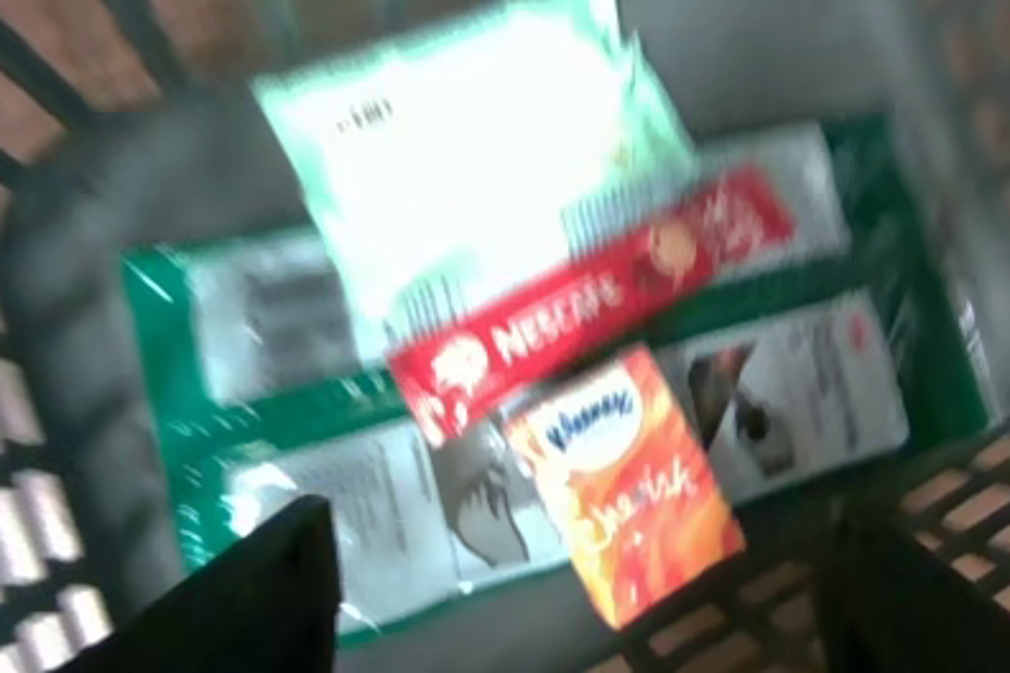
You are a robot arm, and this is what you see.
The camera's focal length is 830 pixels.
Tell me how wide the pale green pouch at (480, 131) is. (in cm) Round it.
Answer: About 9 centimetres
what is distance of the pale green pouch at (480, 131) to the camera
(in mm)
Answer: About 282 millimetres
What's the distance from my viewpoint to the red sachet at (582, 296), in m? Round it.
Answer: About 0.29 metres
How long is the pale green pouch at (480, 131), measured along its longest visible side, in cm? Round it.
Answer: About 13 centimetres
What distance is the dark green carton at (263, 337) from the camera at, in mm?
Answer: About 270 millimetres
